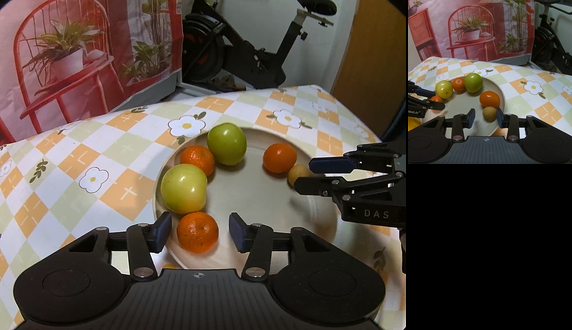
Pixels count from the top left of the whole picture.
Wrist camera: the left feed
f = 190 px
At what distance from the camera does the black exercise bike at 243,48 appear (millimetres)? The depth is 851 millimetres.
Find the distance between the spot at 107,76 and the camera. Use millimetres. Close to 680 millimetres.
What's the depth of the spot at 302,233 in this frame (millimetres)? I'd say 87 millimetres.
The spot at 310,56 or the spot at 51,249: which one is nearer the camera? It's the spot at 51,249.
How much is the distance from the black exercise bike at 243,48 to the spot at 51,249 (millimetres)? Close to 1106 millimetres.
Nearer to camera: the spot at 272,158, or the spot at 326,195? The spot at 326,195 is closer to the camera.
